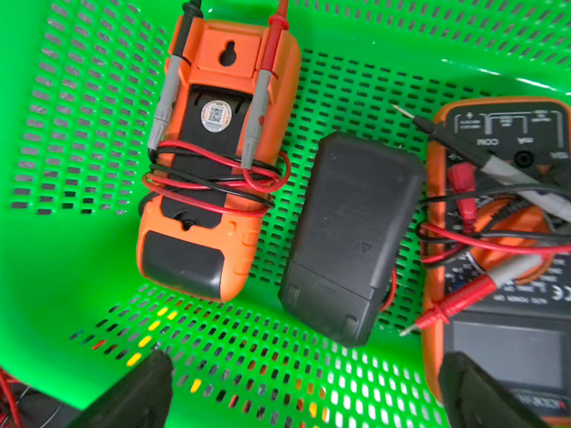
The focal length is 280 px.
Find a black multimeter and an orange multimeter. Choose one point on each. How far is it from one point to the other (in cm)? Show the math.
Black multimeter: at (346, 233), depth ≈ 16.8 cm
Orange multimeter: at (221, 159), depth ≈ 16.6 cm
Gap in the image plane ≈ 8.5 cm
Depth gap = 16.8 - 16.6 = 0.2 cm
Straight-line distance = sqrt(gap in the image plane^2 + depth gap^2) = sqrt(8.5^2 + 0.2^2) = 8.5 cm
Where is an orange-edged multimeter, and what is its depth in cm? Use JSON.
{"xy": [506, 256], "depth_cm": 15.2}
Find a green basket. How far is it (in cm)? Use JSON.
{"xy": [33, 256], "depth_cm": 15.9}
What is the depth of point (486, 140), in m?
0.165
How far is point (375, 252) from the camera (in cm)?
16.3
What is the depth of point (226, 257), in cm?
17.1
